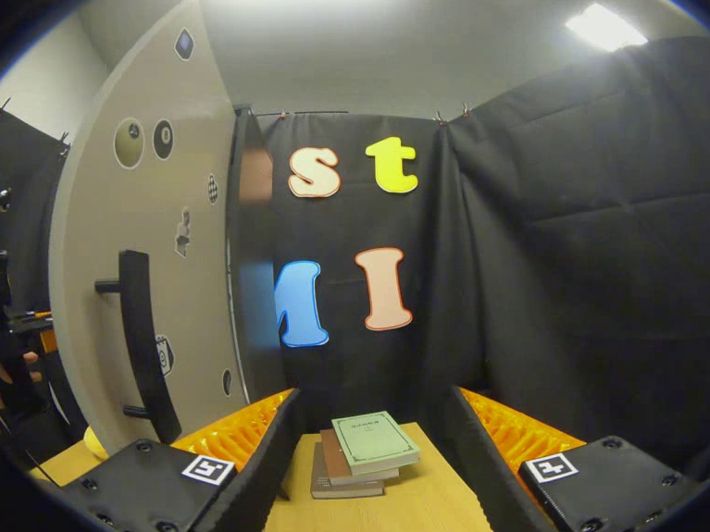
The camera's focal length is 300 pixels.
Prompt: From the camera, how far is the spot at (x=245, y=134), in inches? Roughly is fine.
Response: Estimated at 17 inches.

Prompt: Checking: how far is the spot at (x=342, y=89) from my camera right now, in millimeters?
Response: Close to 1055 millimeters.

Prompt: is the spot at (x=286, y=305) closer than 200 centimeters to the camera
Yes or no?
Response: Yes.

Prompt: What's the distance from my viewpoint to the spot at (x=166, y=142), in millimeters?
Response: I'd estimate 214 millimeters.

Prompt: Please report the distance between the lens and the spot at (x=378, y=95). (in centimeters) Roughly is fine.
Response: I'd estimate 107 centimeters.

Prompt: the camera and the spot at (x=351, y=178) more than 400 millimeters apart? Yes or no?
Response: Yes.

